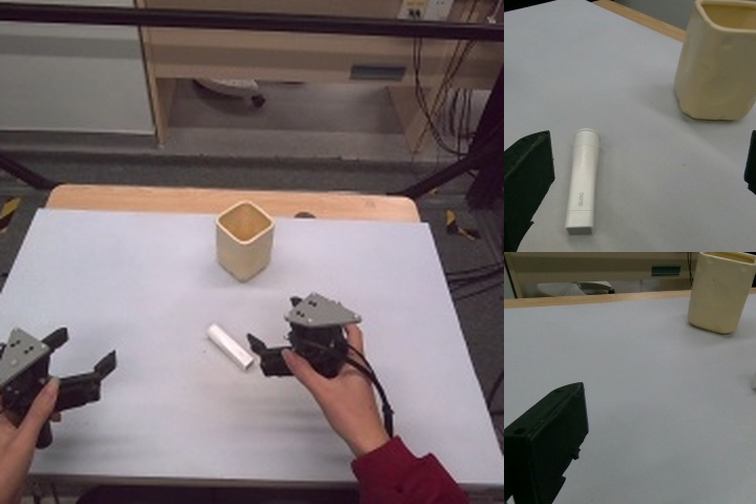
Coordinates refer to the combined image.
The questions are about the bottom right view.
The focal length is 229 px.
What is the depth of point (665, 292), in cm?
55.3
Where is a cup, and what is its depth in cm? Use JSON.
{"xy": [721, 289], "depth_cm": 32.2}
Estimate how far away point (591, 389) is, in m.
0.24
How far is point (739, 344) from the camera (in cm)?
35.4
